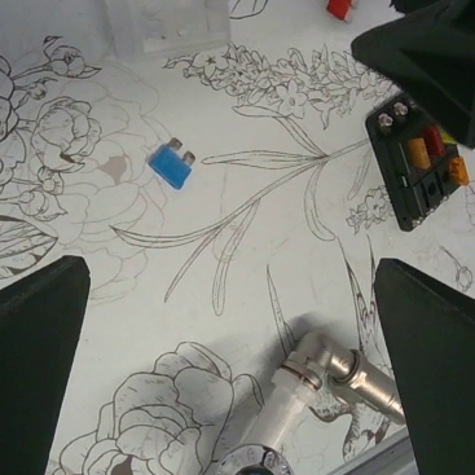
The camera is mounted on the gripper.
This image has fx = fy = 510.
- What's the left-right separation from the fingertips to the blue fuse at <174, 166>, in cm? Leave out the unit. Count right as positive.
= -2.4
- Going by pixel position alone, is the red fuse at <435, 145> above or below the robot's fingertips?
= above
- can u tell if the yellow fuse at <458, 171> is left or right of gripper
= right
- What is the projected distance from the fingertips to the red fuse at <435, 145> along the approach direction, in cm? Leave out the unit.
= 14.4
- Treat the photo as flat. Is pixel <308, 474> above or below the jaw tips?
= below
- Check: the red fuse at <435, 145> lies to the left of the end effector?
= no
